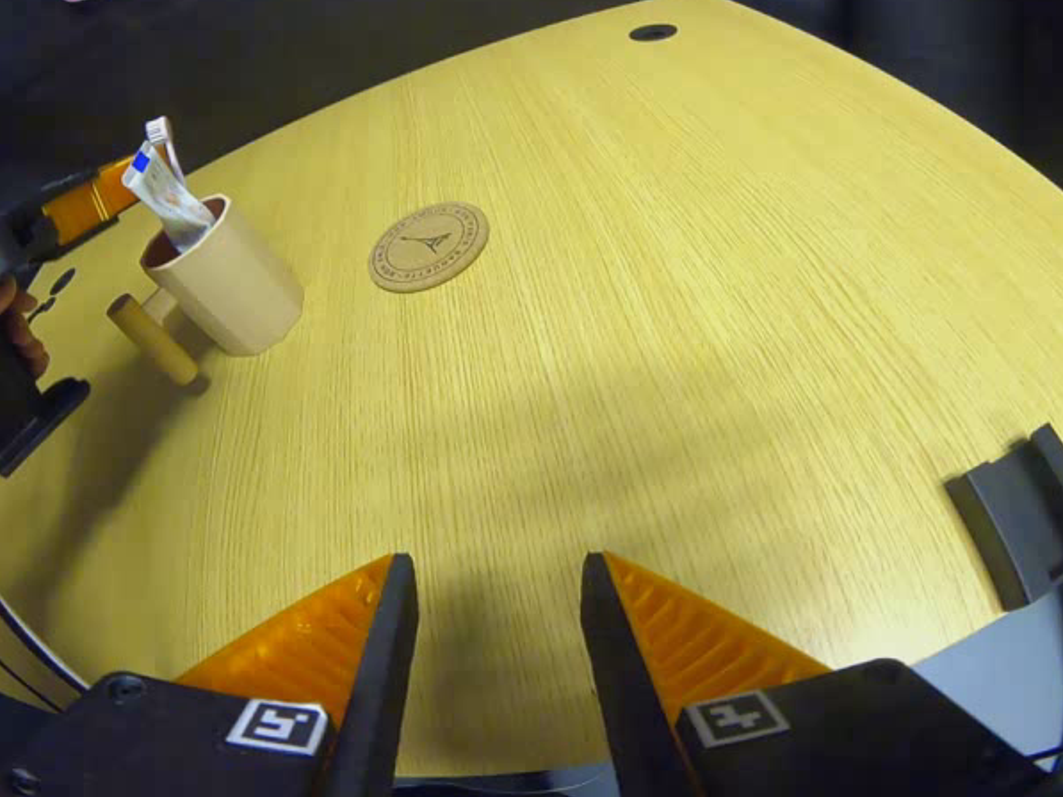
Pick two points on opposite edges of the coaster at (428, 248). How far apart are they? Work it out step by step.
Real span ~ 9.3 cm
Edges: (370, 276), (486, 218)
Apparent span = sqrt((486 - 370)**2 + (276 - 218)**2) = 130 px
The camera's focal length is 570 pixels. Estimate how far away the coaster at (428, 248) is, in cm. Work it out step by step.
Distance from the camera = focal length * real span / apparent span = 570 * 9.3 / 130 = 40.8 cm
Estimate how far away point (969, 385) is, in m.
0.190
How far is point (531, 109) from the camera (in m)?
0.487
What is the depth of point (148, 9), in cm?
46.8
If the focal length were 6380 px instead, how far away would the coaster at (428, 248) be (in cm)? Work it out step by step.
Distance from the camera = focal length * real span / apparent span = 6380 * 9.3 / 130 = 456.4 cm
